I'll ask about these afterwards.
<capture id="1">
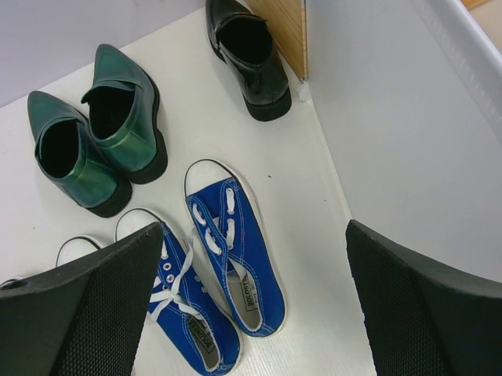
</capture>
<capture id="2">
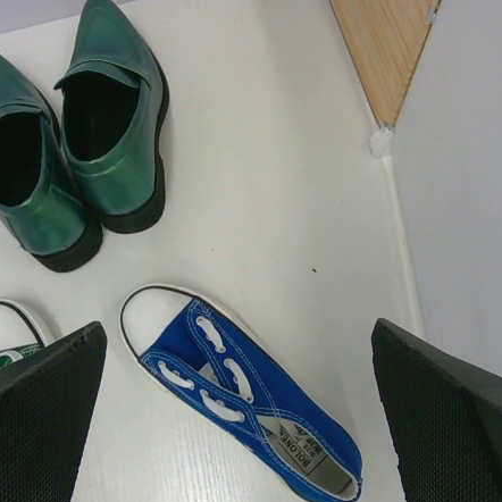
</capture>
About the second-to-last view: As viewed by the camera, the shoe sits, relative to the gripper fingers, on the left.
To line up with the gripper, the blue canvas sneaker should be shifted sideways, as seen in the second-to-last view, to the right.
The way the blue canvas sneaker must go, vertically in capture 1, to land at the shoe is up.
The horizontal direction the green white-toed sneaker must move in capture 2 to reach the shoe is right.
